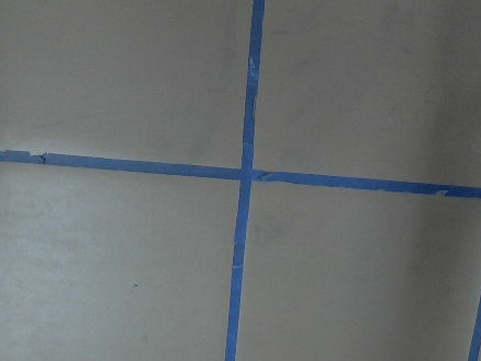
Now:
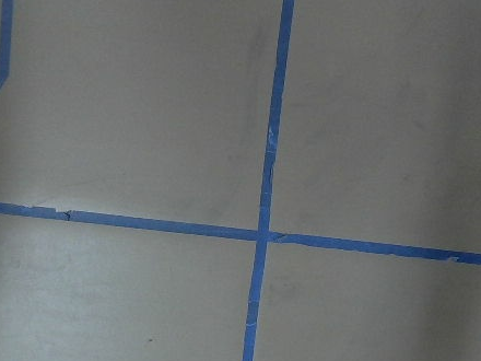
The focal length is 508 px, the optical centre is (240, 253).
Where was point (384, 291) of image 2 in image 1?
[372, 228]
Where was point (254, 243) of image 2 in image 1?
[237, 182]
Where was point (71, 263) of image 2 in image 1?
[50, 208]
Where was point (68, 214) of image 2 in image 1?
[43, 158]
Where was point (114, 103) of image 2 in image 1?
[84, 36]
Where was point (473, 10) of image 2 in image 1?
out of view
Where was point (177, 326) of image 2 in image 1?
[162, 270]
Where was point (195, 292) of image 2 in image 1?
[179, 235]
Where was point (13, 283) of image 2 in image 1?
out of view
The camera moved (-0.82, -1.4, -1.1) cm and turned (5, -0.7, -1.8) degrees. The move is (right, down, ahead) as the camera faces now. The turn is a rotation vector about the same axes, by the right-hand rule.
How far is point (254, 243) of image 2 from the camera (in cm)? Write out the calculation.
Match in image 1: (237, 182)
Lens distortion: small
With the camera's turn undone = (237, 182) rotated by (-5, 0.7, 1.8) degrees = (245, 227)
Disparity in y = 227 - 243 = -16 px
Pixels from centre = 227 - 253 = -26 px
Depth = (focal length × move down - pixels from centre × move ahead) / disparity = (508 × (-1.4) - (-26) × (-1.1)) / (-16) = (-711.2 - 28.6) / (-16) = -739.8 / (-16) = 46.2 cm
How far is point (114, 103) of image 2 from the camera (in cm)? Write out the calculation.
Match in image 1: (84, 36)
Lens distortion: small
With the camera's turn undone = (84, 36) rotated by (-5, 0.7, 1.8) degrees = (102, 83)
Disparity in y = 83 - 103 = -20 px
Pixels from centre = 83 - 253 = -170 px
Depth = (focal length × move down - pixels from centre × move ahead) / disparity = (508 × (-1.4) - (-170) × (-1.1)) / (-20) = (-711.2 - 187) / (-20) = -898.2 / (-20) = 44.9 cm
